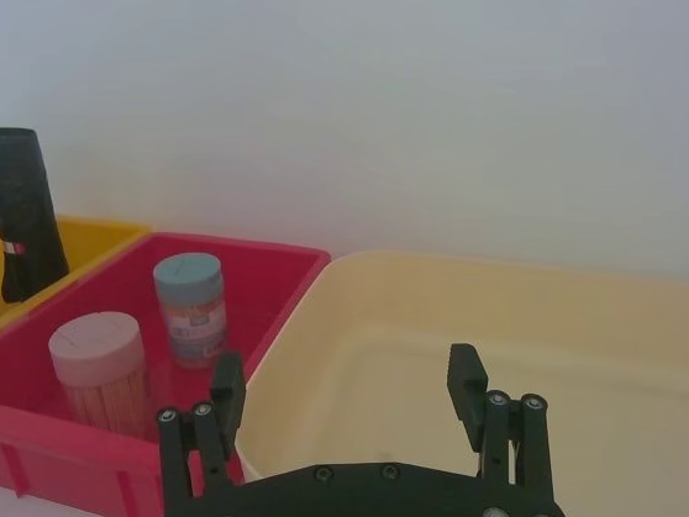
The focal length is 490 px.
Find the distance between the point at (309, 6) and the camera. Answer in centimetres.
37.3cm.

As seen in the photo, which lies farther from the camera: the point at (56, 170) or the point at (494, 504)?
The point at (56, 170).

distance camera the point at (308, 239)
Answer in centimetres.
46.6cm.

For the point at (91, 99) and the point at (380, 21), which is farther from the camera?
The point at (91, 99).

Distance, the point at (90, 95) to the point at (309, 6)? Answer in centimetres.
23.6cm.

What's the distance from my viewpoint to the point at (90, 95)? Answer in centimetres.
45.8cm.

What distance separates the point at (494, 504) from the point at (380, 21)? Answer in centimetres.
34.8cm.

